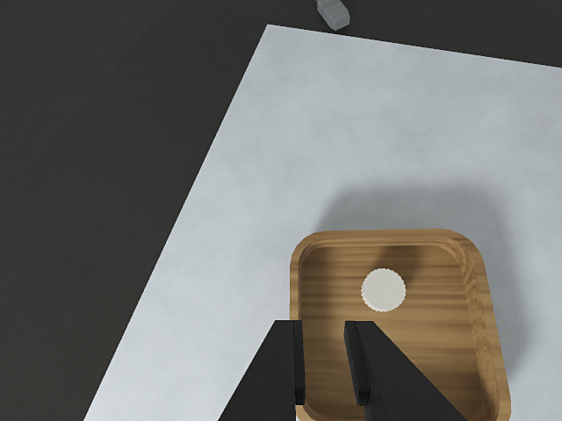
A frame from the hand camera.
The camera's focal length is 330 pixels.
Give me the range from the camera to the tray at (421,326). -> About 8.2 in.
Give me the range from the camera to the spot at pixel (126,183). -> About 10.9 in.
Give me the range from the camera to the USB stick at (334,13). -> About 11.7 in.
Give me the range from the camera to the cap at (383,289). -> About 8.0 in.
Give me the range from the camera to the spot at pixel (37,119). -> About 58.6 in.
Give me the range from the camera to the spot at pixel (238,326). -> About 8.8 in.
